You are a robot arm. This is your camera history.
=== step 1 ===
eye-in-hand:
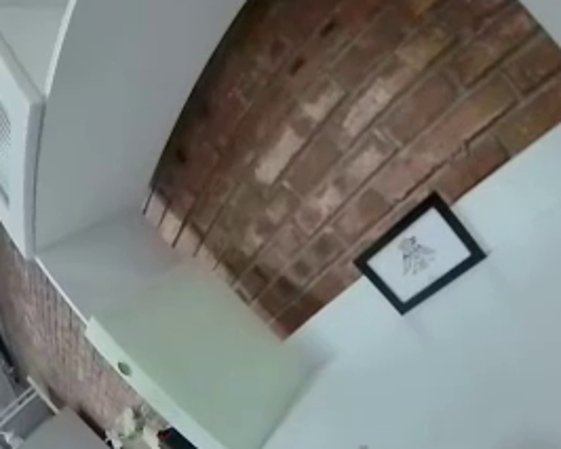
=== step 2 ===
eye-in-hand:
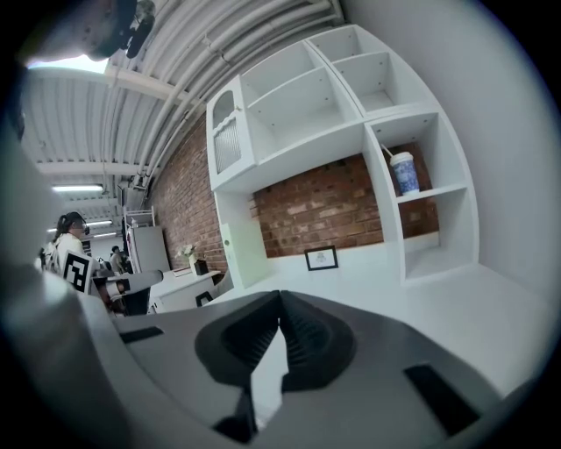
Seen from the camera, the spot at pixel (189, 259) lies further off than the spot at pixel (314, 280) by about 0.59 m.
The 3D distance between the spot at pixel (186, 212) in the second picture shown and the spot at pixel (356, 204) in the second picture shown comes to 1.69 m.
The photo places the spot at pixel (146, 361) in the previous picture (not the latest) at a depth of 0.44 m.
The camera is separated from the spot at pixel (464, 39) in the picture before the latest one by 0.39 m.
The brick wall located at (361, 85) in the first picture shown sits 0.48 m from the camera.
